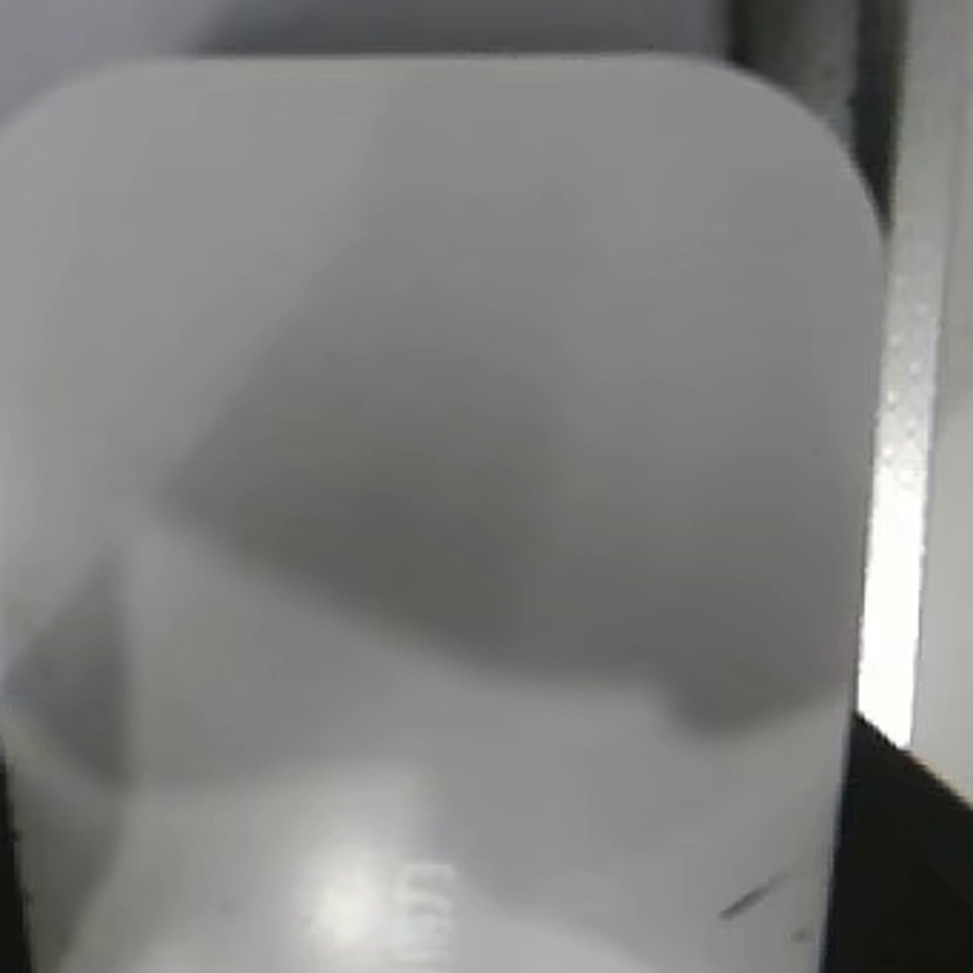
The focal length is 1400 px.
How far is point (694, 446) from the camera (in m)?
0.091
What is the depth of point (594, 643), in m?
0.095
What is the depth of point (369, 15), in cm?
11.0
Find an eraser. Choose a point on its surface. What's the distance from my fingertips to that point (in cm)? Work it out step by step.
Where the fingertips would meet: pixel (418, 785), depth ≈ 12.1 cm
Eraser: pixel (426, 634), depth ≈ 9.5 cm
Ahead = object depth − fingertip depth = 9.5 − 12.1 = -2.6 cm
Right of the fingertips ≈ 0.1 cm
Down from the fingertips ≈ -1.6 cm
Total distance = √(ahead² + right² + down²) = √((-2.6)² + 0.1² + (-1.6)²) = 3.1 cm
